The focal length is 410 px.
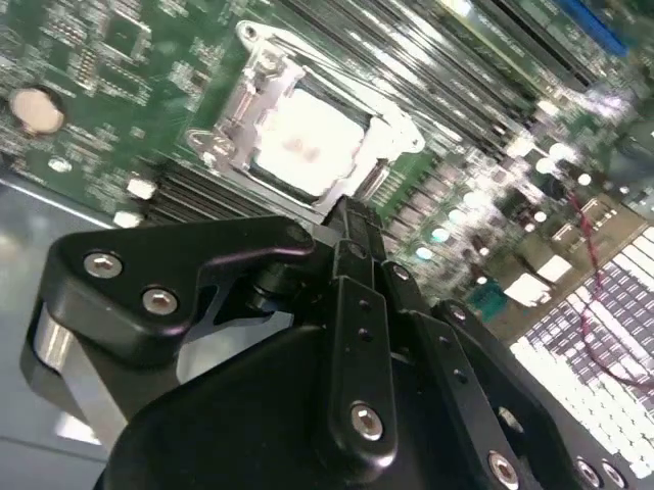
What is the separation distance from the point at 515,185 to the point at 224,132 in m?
0.162

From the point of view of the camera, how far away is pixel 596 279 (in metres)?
0.217

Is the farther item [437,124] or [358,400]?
[437,124]

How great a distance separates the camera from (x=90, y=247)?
74 millimetres

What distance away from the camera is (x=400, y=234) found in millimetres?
235

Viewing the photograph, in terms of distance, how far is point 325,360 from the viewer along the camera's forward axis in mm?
78

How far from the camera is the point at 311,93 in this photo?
0.190 metres

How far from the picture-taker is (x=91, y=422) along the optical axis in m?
0.069

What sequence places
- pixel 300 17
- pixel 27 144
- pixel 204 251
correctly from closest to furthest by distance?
pixel 204 251 → pixel 300 17 → pixel 27 144

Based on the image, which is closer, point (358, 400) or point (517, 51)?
point (358, 400)

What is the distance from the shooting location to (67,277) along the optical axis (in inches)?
2.63

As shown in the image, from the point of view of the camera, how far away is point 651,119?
0.683 ft

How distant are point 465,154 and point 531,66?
5.1 cm

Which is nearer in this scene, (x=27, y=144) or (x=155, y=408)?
(x=155, y=408)

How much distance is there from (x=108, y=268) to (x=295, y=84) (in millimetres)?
139

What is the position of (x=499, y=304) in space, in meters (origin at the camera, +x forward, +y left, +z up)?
(0.263, -0.113, -0.041)

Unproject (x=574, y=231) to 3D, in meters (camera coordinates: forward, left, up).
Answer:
(0.230, -0.143, 0.006)

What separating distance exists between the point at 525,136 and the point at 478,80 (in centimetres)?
3.6

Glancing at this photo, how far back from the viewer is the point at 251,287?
0.360ft

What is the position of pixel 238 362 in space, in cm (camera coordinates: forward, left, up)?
(7.3, 1.6, -2.2)

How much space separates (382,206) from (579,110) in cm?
11.3

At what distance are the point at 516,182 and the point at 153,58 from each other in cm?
19.8

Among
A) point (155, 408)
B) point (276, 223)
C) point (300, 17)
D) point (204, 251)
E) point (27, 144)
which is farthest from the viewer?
point (27, 144)
